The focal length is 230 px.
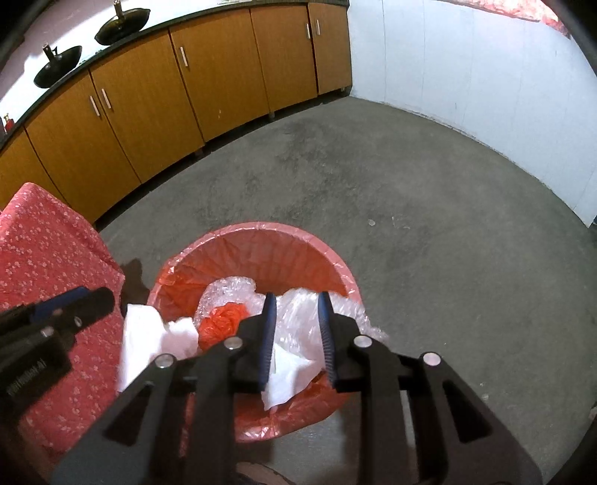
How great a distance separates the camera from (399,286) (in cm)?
51.9

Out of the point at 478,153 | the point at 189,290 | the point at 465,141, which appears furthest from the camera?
the point at 465,141

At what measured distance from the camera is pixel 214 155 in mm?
1068

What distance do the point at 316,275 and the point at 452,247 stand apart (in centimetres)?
49.4

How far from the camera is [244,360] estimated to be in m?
0.072

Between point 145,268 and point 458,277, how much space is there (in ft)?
3.193

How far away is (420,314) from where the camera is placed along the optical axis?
1.527 feet

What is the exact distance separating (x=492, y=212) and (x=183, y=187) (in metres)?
1.284

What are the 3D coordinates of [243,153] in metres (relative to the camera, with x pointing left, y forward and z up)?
(0.260, 1.025, 0.433)

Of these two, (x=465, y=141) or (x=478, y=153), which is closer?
(x=478, y=153)

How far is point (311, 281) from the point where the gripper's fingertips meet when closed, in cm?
20.2

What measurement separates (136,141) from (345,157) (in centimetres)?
94.2

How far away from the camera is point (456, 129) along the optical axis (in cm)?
102.4

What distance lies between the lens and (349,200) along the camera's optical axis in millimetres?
727

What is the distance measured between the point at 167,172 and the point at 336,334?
1.279 m

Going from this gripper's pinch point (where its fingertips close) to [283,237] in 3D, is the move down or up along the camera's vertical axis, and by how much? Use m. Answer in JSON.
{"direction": "up", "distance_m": 0.046}

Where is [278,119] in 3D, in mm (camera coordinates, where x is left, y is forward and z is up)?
(113, 1254, 759)

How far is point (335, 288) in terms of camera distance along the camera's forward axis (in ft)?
0.893

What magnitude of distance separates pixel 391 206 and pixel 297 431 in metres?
0.680

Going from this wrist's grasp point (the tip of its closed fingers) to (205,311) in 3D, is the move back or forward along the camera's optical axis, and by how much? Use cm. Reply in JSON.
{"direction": "forward", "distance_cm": 16.4}

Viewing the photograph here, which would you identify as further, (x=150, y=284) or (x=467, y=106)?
(x=467, y=106)

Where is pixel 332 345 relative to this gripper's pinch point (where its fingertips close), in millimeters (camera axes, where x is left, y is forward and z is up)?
(-12, -50, -2)

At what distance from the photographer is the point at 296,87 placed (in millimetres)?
1146

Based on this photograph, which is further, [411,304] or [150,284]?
[150,284]

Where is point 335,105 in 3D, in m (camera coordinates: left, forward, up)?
(-0.261, 1.334, 0.939)

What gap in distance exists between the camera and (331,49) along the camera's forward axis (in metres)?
1.075

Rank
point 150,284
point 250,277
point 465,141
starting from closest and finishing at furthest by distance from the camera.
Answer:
point 250,277 → point 150,284 → point 465,141
